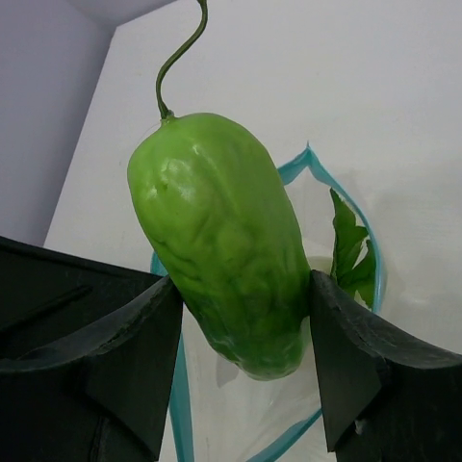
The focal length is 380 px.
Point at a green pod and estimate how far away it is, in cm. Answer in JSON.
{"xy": [214, 209], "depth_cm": 10.5}
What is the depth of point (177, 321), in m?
0.137
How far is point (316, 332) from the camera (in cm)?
13.5
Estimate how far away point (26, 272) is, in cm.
14.7
